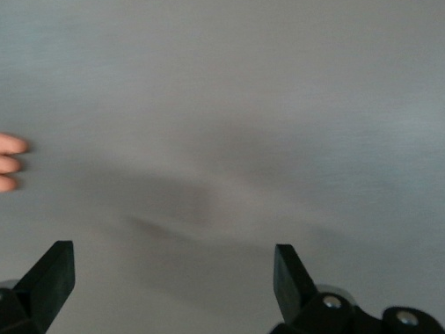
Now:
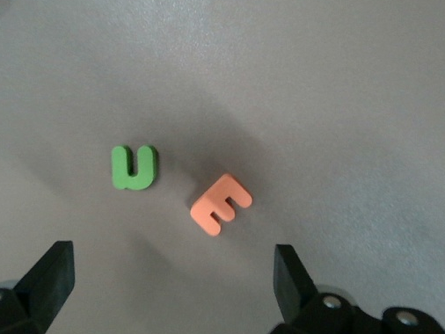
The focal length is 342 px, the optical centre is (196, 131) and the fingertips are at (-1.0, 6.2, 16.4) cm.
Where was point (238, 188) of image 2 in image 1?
[3, 139]
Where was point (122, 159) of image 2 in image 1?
out of view
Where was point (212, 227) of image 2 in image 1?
out of view
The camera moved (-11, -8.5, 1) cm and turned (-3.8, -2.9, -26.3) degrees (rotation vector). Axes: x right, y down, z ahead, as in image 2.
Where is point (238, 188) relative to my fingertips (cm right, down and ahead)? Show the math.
In image 1: (3, 139)
Lens distortion: small
Without the rotation = (3, 139) rotated by (3.8, 2.9, 26.3) degrees = (44, 36)
Disparity in x = 44 - 238 = -194 px
Pixels from centre = 44 - 196 = -152 px
Depth = (focal length * move right - pixels from centre * move ahead) / disparity = (342 * (-11) - (-152) * 1) / (-194) = (-3762 - (-152)) / (-194) = -3610 / (-194) = 18.6 cm
Right of the camera = (x - centre x) * depth / focal length = (238 - 196) * 18.6 / 342 = 2.3 cm
Down from the camera = (y - centre y) * depth / focal length = (188 - 131) * 18.6 / 342 = 3.1 cm
From the fingertips = (right, down, depth) - fingertips = (2.3, 3.1, 18.6) - (-1.0, 6.2, 16.4) = (3.3, -3.1, 2.2) cm
Between the fingers? no
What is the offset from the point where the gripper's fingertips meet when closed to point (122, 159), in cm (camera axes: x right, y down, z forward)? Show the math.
In image 1: out of view, so can't triangulate
Estimated depth ≈ 18.7 cm
Right of the camera = (x - centre x) * depth / focal length = (122 - 196) * 18.7 / 342 = -4.0 cm
Down from the camera = (y - centre y) * depth / focal length = (159 - 131) * 18.7 / 342 = 1.5 cm
From the fingertips = (right, down, depth) - fingertips = (-4.0, 1.5, 18.7) - (-1.0, 6.2, 16.4) = (-3.0, -4.7, 2.3) cm
Between the fingers? no
